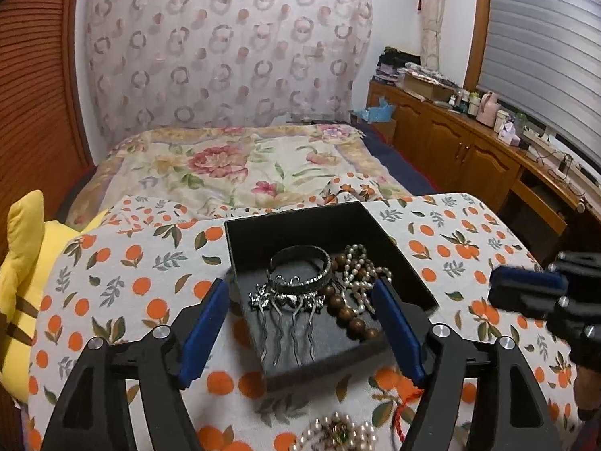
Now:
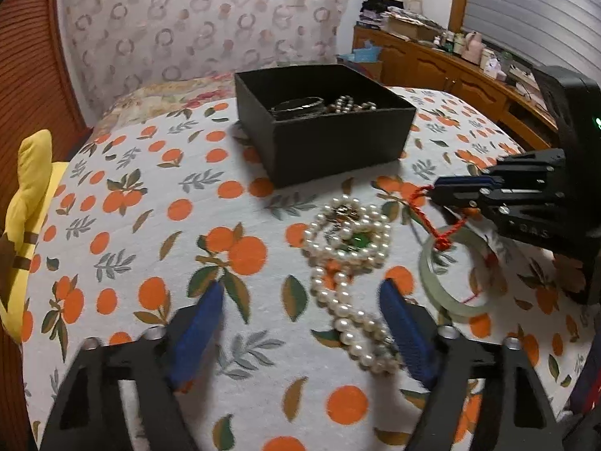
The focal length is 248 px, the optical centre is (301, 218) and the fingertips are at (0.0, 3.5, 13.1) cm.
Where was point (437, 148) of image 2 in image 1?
[450, 307]
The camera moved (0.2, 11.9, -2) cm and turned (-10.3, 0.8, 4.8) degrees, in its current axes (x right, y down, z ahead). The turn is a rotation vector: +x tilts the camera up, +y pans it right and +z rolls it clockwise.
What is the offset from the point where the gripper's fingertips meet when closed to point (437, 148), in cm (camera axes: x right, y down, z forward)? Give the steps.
Same point in image 1: (450, 307)
Lens distortion: too large to triangulate
Depth ~ 24.5 cm
Right of the camera ~ 15.4 cm
Down from the camera ~ -7.9 cm
From the fingertips = (right, down, depth) - fingertips = (15.4, -7.9, 24.5) - (0.0, 3.5, 13.1) = (15.4, -11.4, 11.4) cm
If I closed now, would that point be between the fingertips? no
